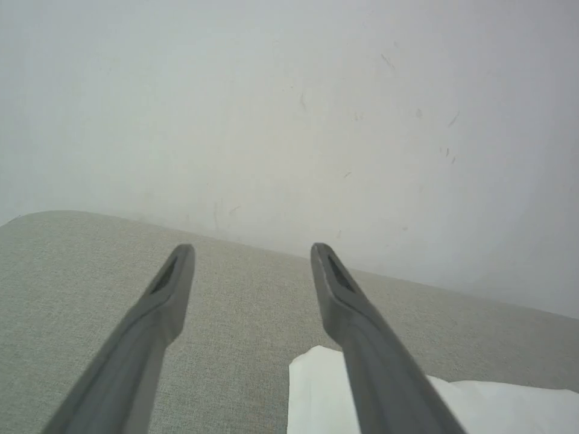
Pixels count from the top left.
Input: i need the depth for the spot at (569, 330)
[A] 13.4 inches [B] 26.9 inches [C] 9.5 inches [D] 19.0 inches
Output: [D] 19.0 inches
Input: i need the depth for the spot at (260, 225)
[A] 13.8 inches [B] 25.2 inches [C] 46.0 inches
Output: [B] 25.2 inches
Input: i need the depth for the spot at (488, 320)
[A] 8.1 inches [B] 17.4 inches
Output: [B] 17.4 inches
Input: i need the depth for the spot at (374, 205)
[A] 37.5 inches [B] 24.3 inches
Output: [B] 24.3 inches
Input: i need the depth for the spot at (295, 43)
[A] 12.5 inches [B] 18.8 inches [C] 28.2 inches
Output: [B] 18.8 inches
